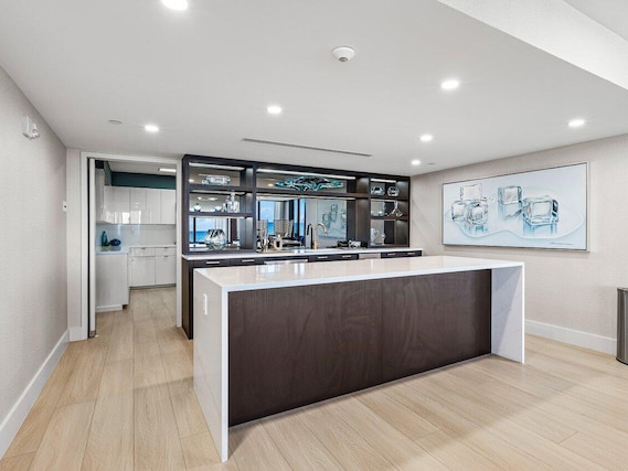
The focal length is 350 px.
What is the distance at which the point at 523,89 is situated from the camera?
2308mm

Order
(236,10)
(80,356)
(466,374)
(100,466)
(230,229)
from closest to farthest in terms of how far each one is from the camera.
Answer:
(236,10) → (100,466) → (466,374) → (80,356) → (230,229)

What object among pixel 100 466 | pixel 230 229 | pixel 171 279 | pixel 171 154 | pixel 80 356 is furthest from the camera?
pixel 171 279

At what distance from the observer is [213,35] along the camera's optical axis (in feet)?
5.62

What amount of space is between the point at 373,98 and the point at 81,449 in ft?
9.33

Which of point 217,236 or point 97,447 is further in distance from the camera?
point 217,236

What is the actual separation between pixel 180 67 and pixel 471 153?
3512 millimetres

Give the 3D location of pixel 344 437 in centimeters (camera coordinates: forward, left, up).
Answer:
(209, -19, -120)

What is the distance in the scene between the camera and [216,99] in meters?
2.57

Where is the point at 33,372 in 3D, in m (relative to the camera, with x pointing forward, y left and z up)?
(2.69, 2.08, -1.02)

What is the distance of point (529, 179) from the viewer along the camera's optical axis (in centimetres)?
417

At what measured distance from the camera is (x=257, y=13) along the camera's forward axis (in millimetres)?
1535

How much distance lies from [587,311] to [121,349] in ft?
16.2

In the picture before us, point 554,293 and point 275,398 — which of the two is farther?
point 554,293

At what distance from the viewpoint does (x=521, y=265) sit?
10.6 feet

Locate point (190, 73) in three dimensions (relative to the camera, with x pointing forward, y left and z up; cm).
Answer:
(214, 74, 97)

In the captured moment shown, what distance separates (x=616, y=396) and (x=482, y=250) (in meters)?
2.48

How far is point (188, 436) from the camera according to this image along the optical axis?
7.05ft

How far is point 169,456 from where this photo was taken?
1.96 m

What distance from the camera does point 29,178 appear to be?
261 cm

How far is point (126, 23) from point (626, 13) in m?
2.66

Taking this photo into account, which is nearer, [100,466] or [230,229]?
[100,466]

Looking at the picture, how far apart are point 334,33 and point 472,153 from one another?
3.21 meters
